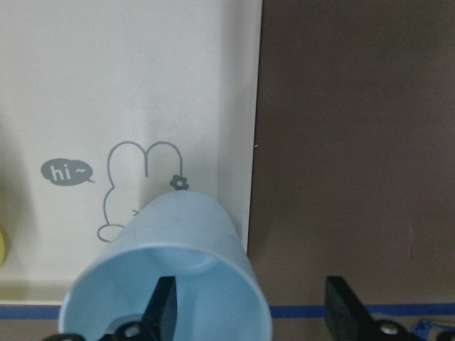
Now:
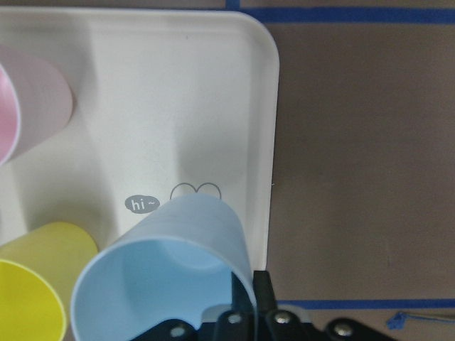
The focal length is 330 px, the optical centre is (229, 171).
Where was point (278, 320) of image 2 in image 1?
on the gripper
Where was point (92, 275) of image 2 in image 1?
moved
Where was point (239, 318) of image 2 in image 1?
on the gripper
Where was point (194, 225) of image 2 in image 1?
moved
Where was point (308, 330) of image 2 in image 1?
on the gripper
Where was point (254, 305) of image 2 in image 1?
on the gripper
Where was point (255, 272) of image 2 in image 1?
on the gripper
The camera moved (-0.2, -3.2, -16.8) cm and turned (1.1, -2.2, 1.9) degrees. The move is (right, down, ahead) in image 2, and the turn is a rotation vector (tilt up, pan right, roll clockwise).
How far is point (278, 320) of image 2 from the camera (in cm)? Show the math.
In image 1: it moves with the camera, so can't triangulate
Estimated depth ≈ 11.2 cm
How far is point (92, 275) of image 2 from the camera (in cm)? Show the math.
In image 1: it moved, so can't triangulate
Estimated depth ≈ 14.6 cm
